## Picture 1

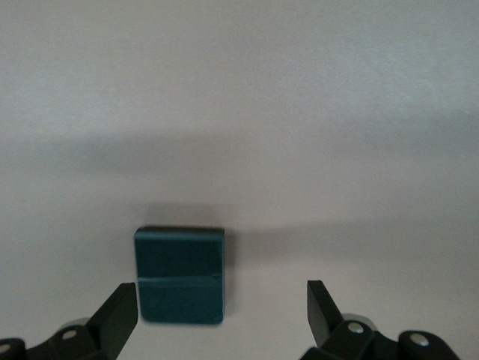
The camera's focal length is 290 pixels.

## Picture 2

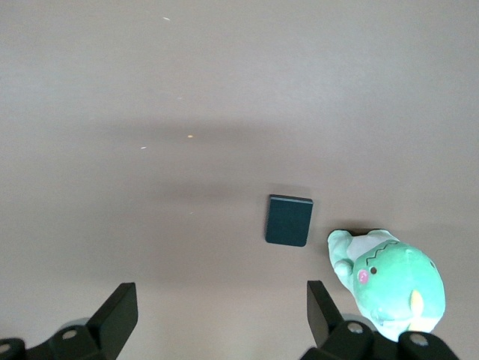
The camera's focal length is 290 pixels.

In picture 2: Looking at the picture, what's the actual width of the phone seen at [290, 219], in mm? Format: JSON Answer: {"value_mm": 74}
